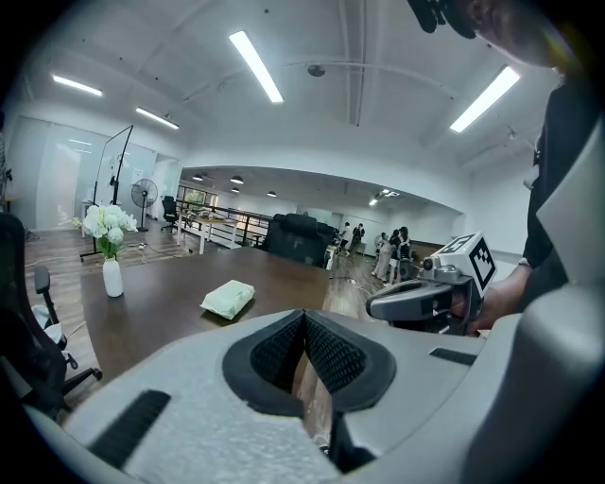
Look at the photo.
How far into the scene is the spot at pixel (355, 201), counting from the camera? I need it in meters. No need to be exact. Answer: 4.7
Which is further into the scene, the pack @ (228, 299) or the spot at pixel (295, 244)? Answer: spot at pixel (295, 244)
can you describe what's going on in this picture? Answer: it's a wide fisheye view of a bright, open office-like room, seen from a gripper held over a brown table. a vase of white flowers and a soft pale pack sit on the table, and someone on the right is holding another gripper-like device. office chairs, a standing fan and a few people are further back.
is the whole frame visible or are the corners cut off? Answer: the corners are dark because of the round fisheye view.
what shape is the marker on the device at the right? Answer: it's a square with a black and white pattern.
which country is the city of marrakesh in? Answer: morocco
